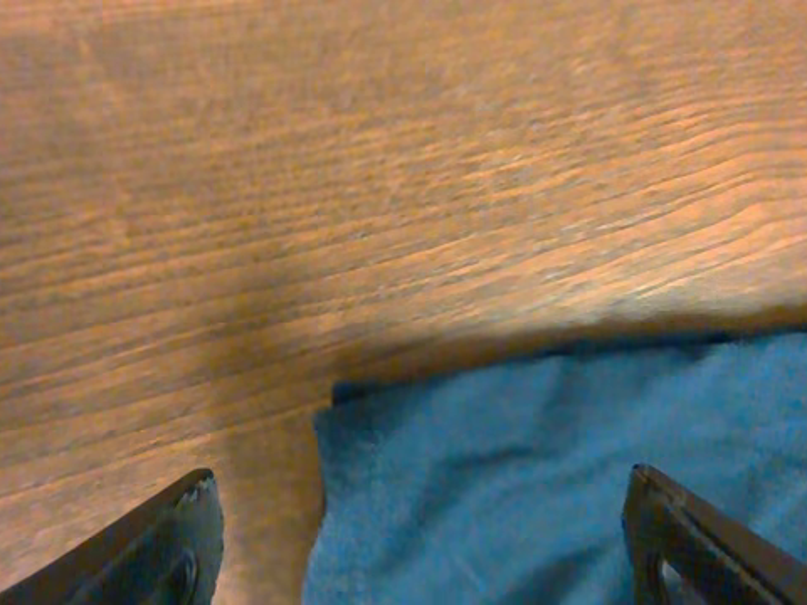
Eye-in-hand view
Counting only the direction the gripper points, the blue cloth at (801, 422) is ahead of the jaw tips by 7.5 cm.
Relative to the gripper, the blue cloth is on the right.
